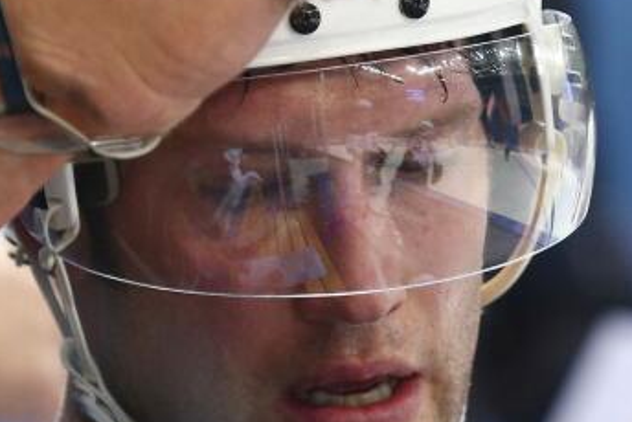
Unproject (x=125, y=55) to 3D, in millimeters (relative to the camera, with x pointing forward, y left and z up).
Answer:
(3716, 147, 120)

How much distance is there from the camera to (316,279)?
166 inches

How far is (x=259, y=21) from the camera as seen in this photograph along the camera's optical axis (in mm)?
3754

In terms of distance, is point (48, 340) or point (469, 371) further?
point (48, 340)

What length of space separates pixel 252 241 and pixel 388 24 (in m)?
0.22

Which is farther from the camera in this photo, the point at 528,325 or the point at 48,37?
the point at 528,325

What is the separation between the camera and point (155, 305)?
4433 mm

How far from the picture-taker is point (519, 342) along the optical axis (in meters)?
7.51

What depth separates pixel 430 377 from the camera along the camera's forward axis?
4.45 m

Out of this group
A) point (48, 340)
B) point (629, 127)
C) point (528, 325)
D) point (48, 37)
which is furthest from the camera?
point (629, 127)

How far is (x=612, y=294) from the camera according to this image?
25.1ft

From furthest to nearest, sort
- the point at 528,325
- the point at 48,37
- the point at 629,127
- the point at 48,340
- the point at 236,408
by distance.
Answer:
the point at 629,127, the point at 528,325, the point at 48,340, the point at 236,408, the point at 48,37

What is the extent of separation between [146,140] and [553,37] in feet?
2.37

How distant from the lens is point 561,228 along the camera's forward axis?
462cm

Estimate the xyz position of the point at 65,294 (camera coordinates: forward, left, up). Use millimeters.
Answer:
(4525, 236, -79)

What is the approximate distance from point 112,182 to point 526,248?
443 millimetres

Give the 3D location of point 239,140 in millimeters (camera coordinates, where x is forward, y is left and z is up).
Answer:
(4198, 67, 62)

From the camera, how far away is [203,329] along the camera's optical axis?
4.40 meters

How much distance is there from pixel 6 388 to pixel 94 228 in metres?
1.92

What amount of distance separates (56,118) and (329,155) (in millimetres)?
475

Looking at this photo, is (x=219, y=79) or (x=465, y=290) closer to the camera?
(x=219, y=79)

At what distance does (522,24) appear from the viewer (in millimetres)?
4514

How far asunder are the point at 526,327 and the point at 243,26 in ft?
12.4
